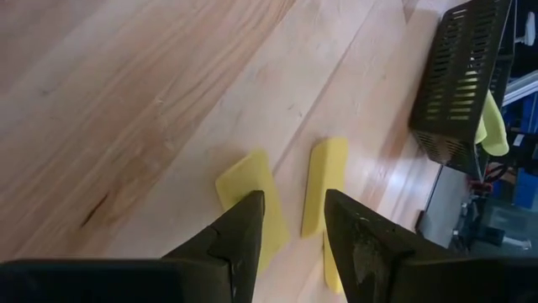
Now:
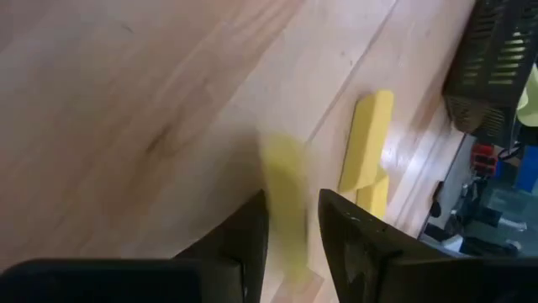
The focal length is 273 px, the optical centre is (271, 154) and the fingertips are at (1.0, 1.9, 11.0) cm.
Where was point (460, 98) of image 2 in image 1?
[425, 132]
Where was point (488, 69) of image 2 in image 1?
[447, 105]
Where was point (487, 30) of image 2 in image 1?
[444, 69]
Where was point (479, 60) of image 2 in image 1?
[438, 97]
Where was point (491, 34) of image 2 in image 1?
[447, 73]
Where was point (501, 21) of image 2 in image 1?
[454, 61]
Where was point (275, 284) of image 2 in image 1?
out of view
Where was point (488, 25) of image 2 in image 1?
[444, 65]
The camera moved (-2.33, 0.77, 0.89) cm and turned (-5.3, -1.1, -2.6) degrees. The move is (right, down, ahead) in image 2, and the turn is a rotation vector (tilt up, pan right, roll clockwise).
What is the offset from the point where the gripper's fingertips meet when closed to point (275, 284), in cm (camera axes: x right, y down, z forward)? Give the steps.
Same point in image 1: out of view, so can't triangulate
Depth by eye ~ 11.7 cm
Right of the camera = (x - centre x) * depth / focal length = (275 - 271) * 11.7 / 273 = 0.2 cm
Down from the camera = (y - centre y) * depth / focal length = (284 - 154) * 11.7 / 273 = 5.6 cm
Offset = (right, down, depth) - fingertips = (0.2, 5.6, 11.7) - (1.0, 1.9, 11.0) = (-0.8, 3.7, 0.7) cm
Would the fingertips close on that exact spot? no
